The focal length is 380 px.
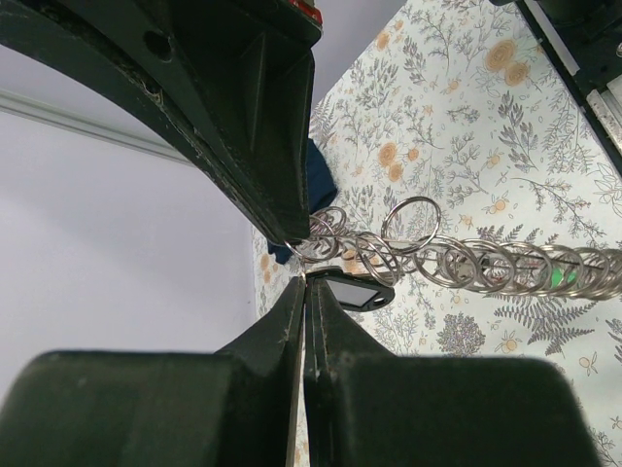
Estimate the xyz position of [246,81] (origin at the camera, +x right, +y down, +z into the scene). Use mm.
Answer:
(-25, -59, 142)

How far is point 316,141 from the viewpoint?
2.590 feet

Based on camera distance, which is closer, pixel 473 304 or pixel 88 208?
pixel 473 304

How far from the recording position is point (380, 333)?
0.550 meters

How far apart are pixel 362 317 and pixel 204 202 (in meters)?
0.552

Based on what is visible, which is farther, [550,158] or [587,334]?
[550,158]

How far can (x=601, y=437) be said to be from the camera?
0.321 meters

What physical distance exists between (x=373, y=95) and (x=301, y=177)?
0.568m

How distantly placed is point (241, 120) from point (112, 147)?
2.841 ft

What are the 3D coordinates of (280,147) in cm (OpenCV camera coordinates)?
(-1.3, -3.6, 14.9)

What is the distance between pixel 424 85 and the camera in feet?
1.859

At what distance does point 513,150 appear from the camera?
0.432 metres

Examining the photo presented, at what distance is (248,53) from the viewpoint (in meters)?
0.144

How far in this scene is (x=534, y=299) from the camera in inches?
15.14

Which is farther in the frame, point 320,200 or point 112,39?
point 320,200

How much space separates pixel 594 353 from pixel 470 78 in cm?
35.9

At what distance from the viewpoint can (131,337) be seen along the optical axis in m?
0.717

